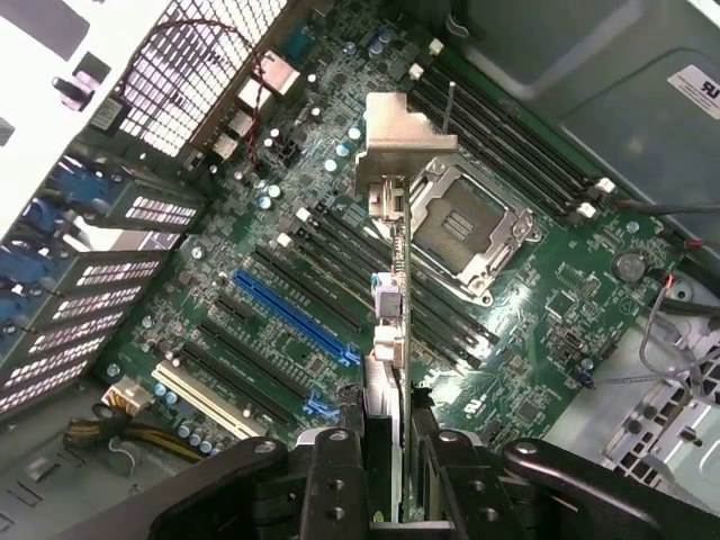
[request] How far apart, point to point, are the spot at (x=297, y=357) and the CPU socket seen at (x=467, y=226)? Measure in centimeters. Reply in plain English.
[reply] Going straight from the spot at (x=297, y=357) to the CPU socket seen at (x=467, y=226) covers 14.6 centimeters.
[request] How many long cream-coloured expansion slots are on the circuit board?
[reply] One
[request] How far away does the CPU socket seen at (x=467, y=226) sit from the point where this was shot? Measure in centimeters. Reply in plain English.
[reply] The distance between the camera and the CPU socket seen at (x=467, y=226) comes out to 30.0 centimeters.
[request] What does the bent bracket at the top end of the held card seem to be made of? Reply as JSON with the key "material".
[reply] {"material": "metal"}
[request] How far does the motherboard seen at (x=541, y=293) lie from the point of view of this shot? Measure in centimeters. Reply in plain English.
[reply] Looking through the camera, the motherboard seen at (x=541, y=293) is about 30.7 centimeters away.
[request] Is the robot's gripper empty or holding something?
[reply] Holding something
